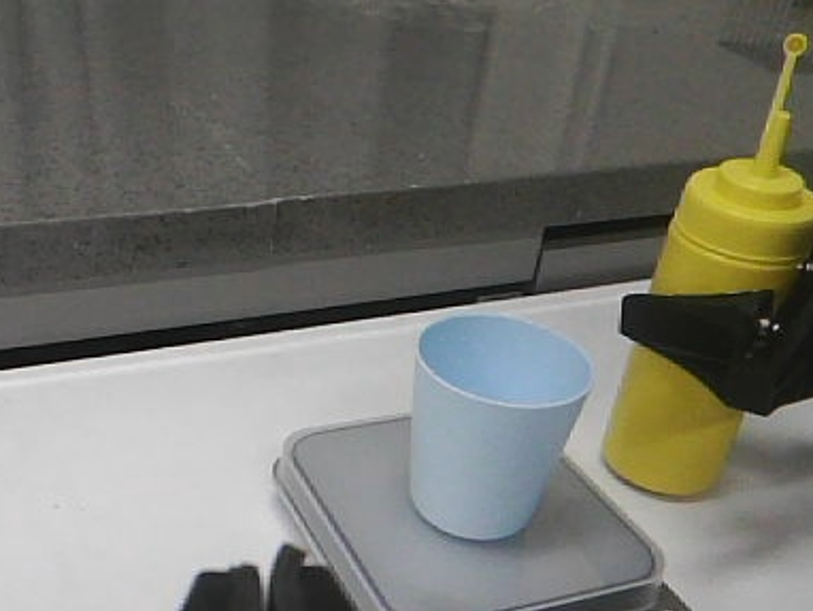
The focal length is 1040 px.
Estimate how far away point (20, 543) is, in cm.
50.4
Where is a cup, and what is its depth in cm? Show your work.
Pixel: (503, 384)
Opposite edges: (485, 538), (509, 318)
Size in pixels = sqrt((509 - 485)**2 + (538 - 318)**2) = 221 px
Real size ~ 10.0 cm
Distance = focal length * real size / size in pixels = 1040 * 10.0 / 221 = 47.1 cm
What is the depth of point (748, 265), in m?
0.476
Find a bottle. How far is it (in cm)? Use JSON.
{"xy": [743, 224], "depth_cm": 47.2}
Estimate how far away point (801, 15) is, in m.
1.168
